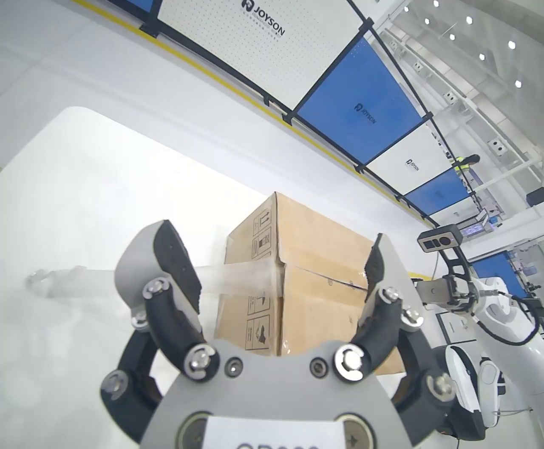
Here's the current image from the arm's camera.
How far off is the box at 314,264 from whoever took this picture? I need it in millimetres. 285 mm
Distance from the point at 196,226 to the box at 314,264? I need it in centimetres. 23.4 cm
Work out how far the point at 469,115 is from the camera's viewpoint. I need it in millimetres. 4248 mm
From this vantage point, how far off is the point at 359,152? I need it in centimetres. 285.2 cm
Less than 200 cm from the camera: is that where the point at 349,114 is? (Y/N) N
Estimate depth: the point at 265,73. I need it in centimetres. 195.8 cm
